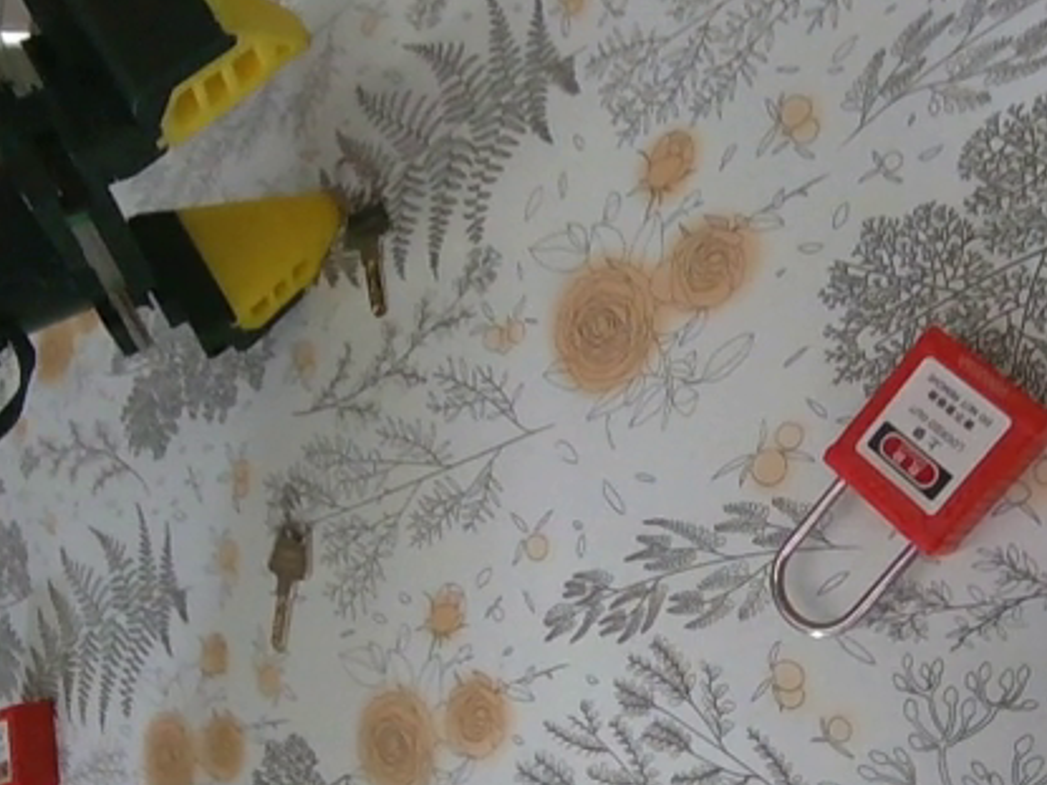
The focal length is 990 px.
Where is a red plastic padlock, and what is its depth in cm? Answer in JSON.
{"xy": [939, 448], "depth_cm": 24.3}
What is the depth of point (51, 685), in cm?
50.3
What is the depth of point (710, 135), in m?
0.312
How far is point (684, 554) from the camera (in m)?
0.304
